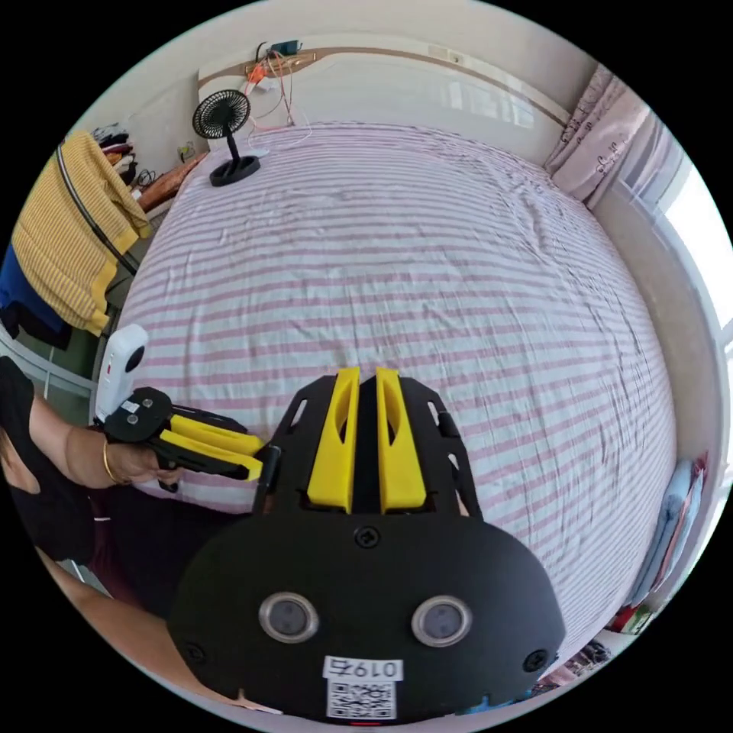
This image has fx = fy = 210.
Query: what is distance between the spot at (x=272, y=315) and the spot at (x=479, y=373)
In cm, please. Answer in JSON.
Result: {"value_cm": 35.6}
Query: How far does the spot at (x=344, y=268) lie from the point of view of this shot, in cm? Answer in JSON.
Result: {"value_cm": 36.5}
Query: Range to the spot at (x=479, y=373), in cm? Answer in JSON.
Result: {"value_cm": 32.6}
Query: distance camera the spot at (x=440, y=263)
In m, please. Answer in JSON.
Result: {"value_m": 0.387}
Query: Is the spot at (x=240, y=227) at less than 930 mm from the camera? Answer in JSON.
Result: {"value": true}
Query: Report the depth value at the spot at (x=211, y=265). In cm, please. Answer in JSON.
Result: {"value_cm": 35.9}
